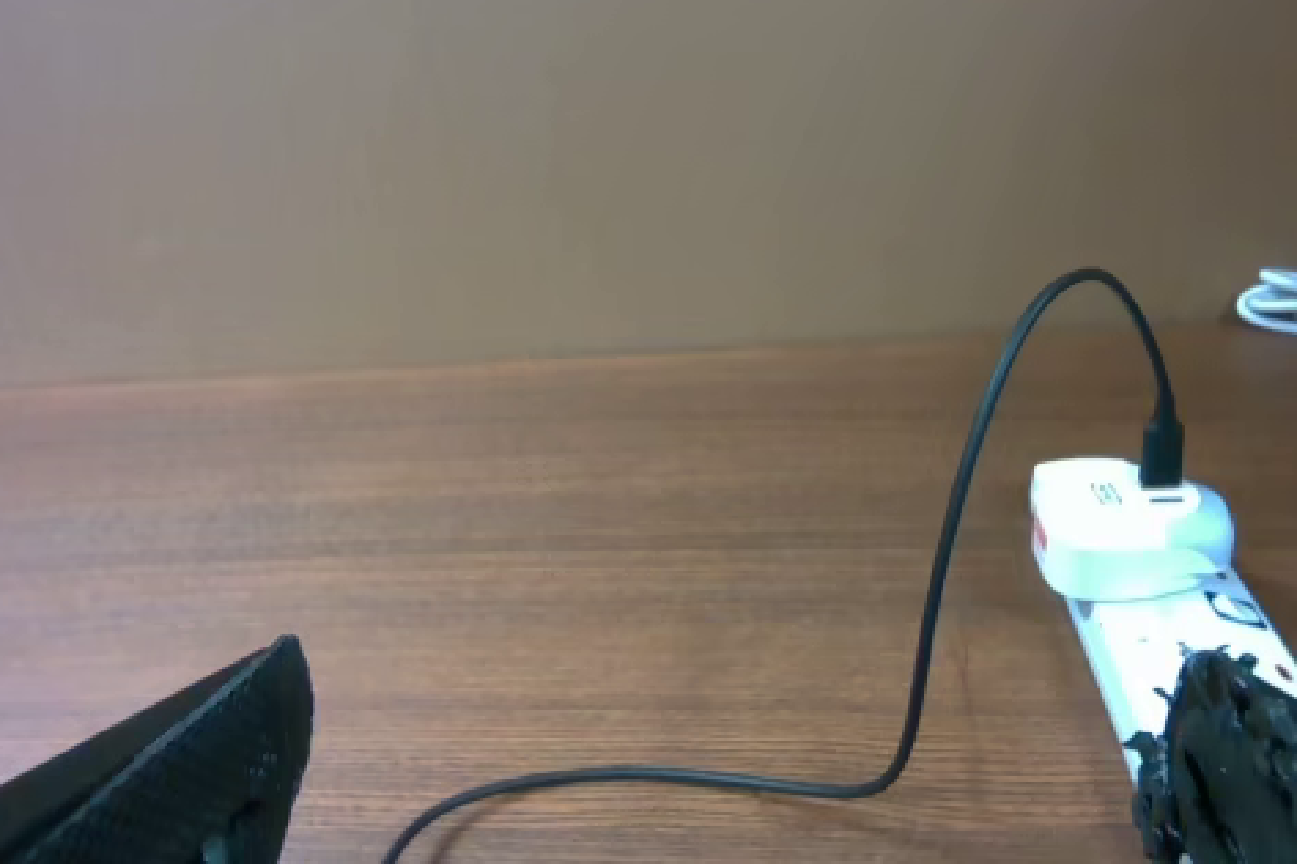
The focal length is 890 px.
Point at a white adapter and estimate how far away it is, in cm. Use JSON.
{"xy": [1136, 547], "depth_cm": 32.5}
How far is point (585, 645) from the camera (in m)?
0.369
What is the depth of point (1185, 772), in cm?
9.1
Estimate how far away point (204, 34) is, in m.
0.561
